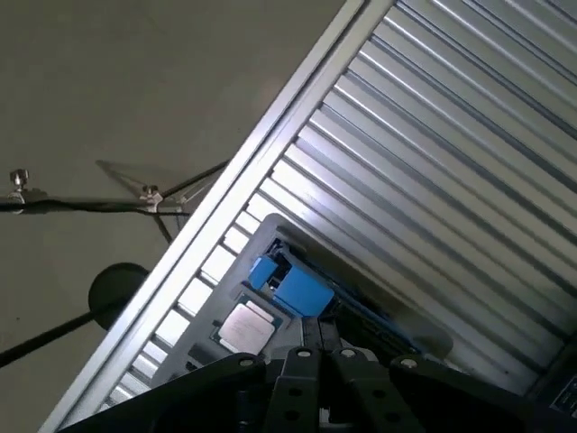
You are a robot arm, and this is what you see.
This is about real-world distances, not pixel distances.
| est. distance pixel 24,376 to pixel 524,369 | 142 centimetres |
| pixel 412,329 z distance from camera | 34 centimetres |
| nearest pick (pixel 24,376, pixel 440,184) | Pixel 440,184 |
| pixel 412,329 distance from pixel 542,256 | 14 centimetres |
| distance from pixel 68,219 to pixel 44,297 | 27 centimetres |
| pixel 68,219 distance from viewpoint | 116 centimetres |
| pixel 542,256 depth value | 34 centimetres |
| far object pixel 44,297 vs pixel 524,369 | Pixel 44,297 |
